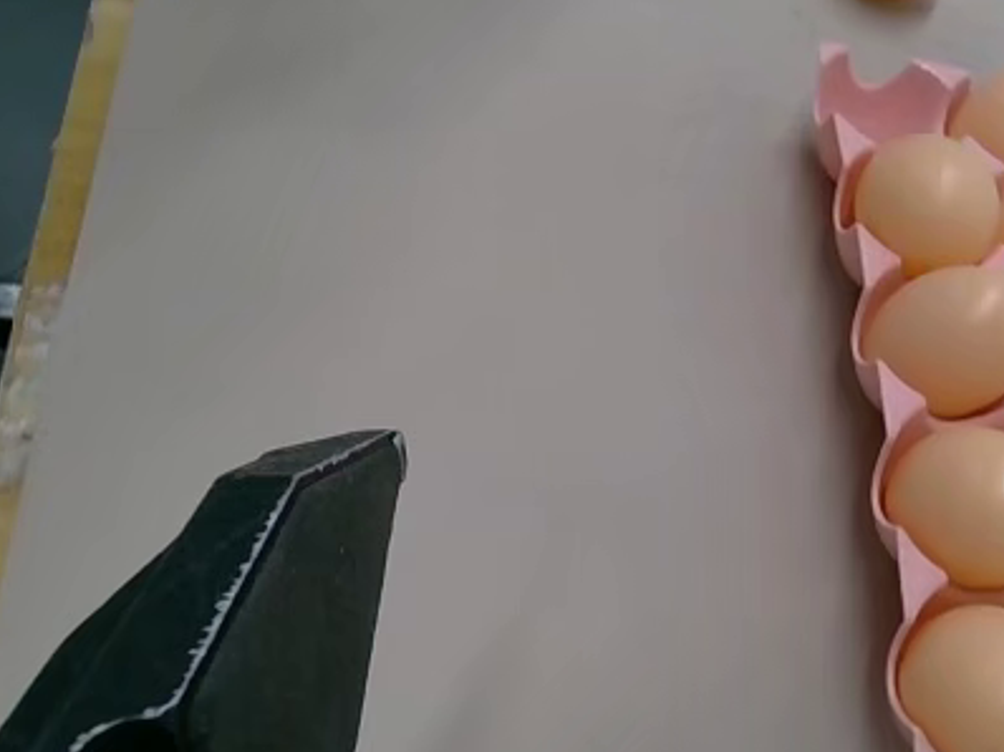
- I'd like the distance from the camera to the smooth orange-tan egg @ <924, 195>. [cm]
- Close to 28.7 cm.
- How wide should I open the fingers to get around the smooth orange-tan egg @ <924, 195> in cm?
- Looks like 4.1 cm.
